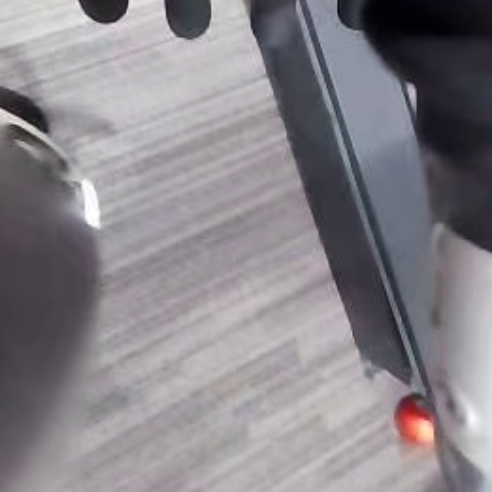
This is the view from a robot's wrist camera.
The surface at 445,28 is 57.2 cm above the floor.
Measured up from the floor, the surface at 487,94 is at 57.5 cm.
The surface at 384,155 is 15.1 cm above the floor.
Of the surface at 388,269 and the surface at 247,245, the surface at 388,269 is higher.
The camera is 62.7 cm above the floor.
